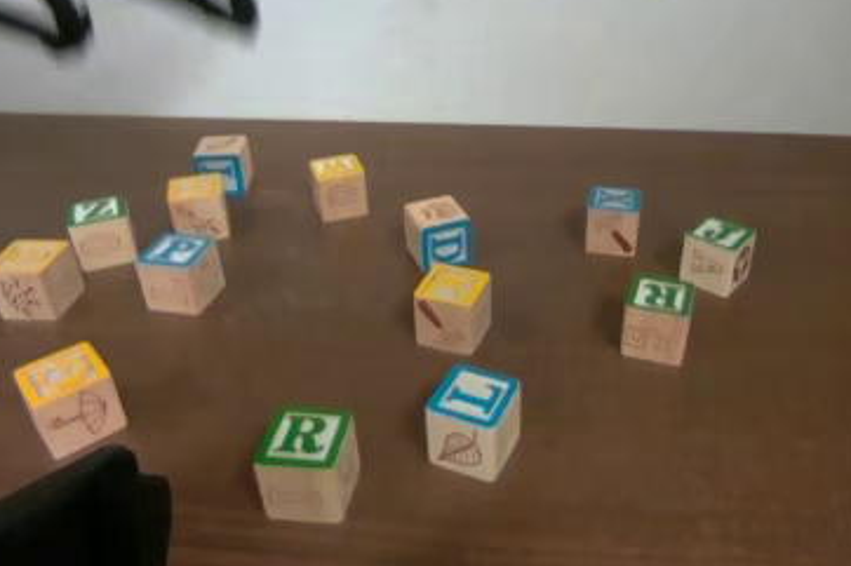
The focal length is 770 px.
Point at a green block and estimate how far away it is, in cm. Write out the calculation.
Pixel: (304, 438)
Edges: (265, 434), (343, 440)
Apparent size = sqrt((343 - 265)**2 + (440 - 434)**2) = 78 px
Real size ~ 3.0 cm
Depth = focal length * real size / apparent size = 770 * 3.0 / 78 = 29.6 cm
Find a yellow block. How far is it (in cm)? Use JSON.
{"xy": [64, 372], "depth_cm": 32.7}
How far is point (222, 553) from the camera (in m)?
0.285
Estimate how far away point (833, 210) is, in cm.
53.6
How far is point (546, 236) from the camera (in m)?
0.495
